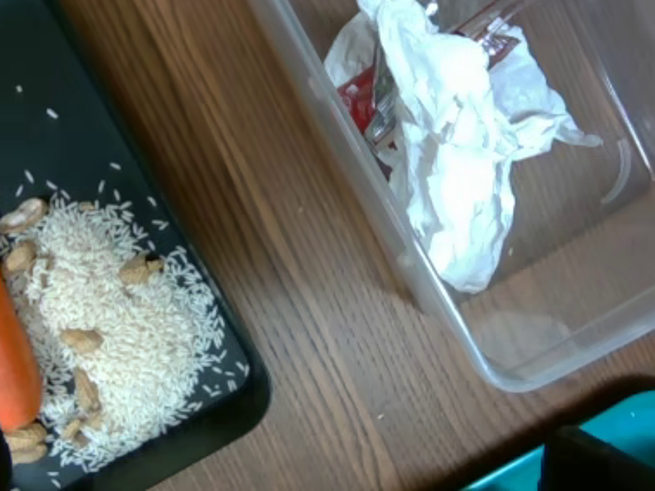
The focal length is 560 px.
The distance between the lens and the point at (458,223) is 0.289 metres.
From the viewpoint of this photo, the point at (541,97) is 0.320 metres away.
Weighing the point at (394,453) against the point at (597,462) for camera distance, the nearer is the point at (597,462).
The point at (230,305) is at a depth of 0.307 metres.
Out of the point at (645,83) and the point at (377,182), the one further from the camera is the point at (645,83).
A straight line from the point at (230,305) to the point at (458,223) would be 0.128 metres long.
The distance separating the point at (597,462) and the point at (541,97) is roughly 0.273 metres.
